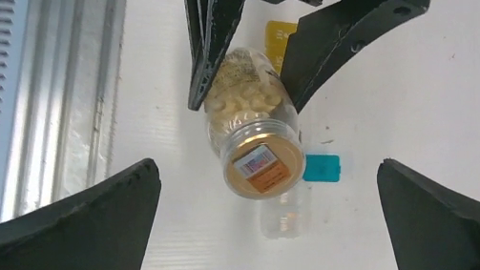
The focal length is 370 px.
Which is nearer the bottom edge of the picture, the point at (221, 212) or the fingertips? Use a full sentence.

The point at (221, 212) is nearer the bottom of the picture than the fingertips.

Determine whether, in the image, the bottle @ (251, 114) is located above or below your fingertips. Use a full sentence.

The bottle @ (251, 114) appears above the fingertips in the image.

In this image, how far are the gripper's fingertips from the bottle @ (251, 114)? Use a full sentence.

The Euclidean distance from the gripper fingertips to the bottle @ (251, 114) is 1.5 inches.

